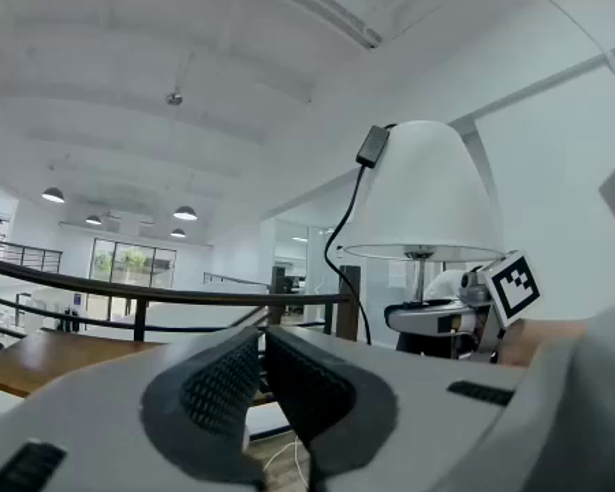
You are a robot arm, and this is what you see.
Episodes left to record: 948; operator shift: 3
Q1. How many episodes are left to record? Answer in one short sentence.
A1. There are 948 episodes left to record.

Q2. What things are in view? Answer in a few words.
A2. Lamp, grippers, marker tag, railing, ceiling lights, windows

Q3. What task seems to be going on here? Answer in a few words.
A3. Handling a lamp with grippers

Q4. What's the depth to the lamp located at (421, 200)? I need it in m.
A4. Maybe 0.23 metres.

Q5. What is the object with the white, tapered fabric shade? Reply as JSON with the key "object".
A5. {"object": "lamp"}

Q6. The lamp located at (421, 200) from the surface at (175, 160), distance? I need it in m.
A6. Best guess: 4.95 metres.

Q7. Depth estimate for the surface at (175, 160), please. I need it in m.
A7. About 3.70 metres.

